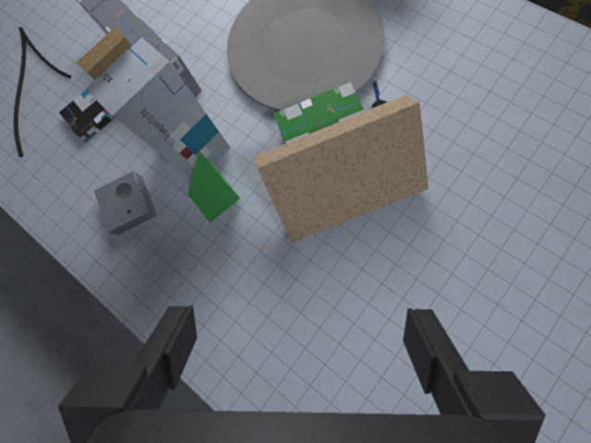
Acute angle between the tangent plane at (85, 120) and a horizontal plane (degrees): 0
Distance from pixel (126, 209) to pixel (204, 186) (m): 0.108
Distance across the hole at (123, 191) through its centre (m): 0.023
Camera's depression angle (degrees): 76
